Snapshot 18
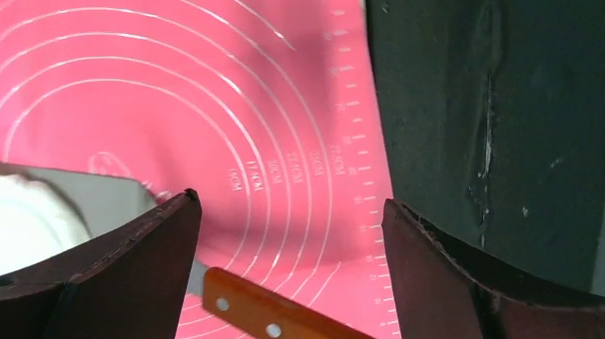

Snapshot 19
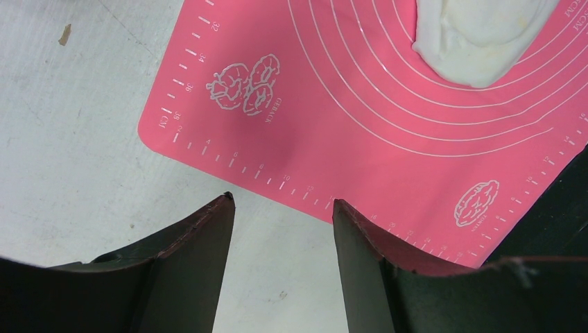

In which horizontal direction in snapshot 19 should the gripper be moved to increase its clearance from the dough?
left

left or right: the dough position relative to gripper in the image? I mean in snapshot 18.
left

